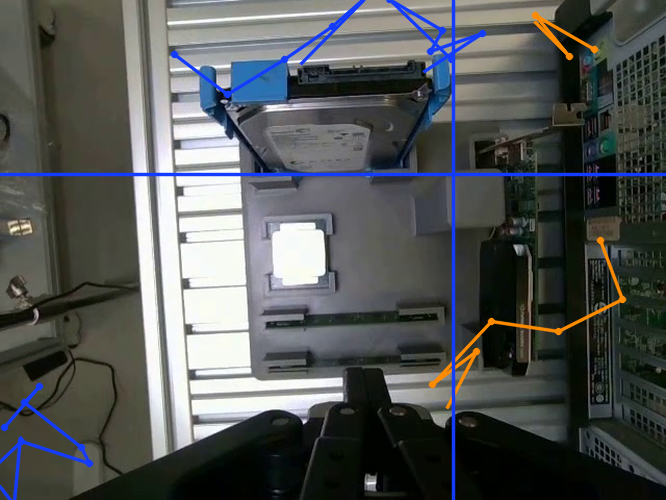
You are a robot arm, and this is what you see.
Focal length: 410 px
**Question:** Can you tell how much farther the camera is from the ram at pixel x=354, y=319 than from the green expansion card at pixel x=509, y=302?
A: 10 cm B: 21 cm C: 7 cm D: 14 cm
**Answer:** C: 7 cm

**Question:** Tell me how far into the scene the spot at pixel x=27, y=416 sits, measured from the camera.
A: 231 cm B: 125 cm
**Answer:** B: 125 cm

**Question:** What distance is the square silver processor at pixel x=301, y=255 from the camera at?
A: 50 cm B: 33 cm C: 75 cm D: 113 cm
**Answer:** B: 33 cm

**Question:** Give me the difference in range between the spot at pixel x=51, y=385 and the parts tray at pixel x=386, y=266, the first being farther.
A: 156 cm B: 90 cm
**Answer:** B: 90 cm

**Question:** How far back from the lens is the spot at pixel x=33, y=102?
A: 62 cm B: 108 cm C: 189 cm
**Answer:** B: 108 cm

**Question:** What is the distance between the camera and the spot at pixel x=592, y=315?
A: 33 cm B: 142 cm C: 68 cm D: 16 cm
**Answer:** A: 33 cm

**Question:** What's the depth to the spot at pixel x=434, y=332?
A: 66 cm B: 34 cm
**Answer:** B: 34 cm

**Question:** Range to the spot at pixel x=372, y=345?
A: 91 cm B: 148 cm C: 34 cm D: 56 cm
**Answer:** C: 34 cm

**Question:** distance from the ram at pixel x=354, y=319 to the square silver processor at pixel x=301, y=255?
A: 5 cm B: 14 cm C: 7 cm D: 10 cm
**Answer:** C: 7 cm

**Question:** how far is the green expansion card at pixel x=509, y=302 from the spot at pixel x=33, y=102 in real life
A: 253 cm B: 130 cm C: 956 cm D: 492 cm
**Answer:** B: 130 cm

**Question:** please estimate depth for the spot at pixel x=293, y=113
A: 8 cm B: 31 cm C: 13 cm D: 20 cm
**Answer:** D: 20 cm

